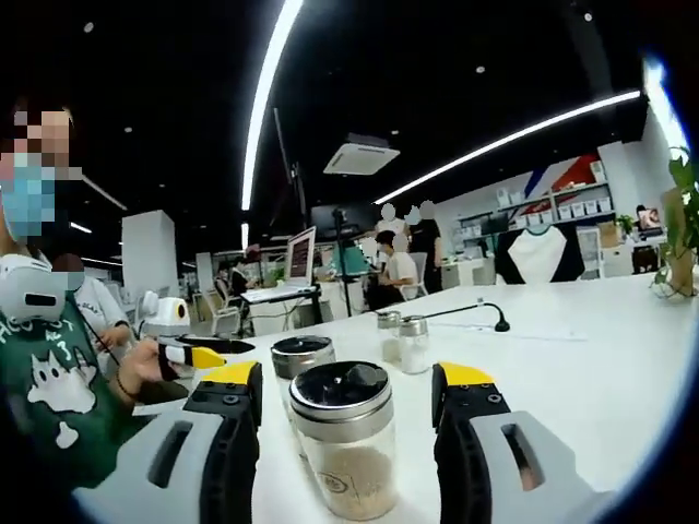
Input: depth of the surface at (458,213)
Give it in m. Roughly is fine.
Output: Approximately 5.11 metres
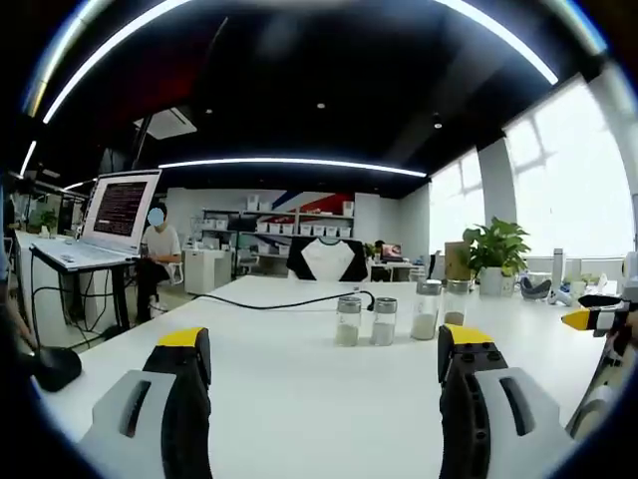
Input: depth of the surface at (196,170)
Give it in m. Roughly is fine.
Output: Approximately 4.18 metres
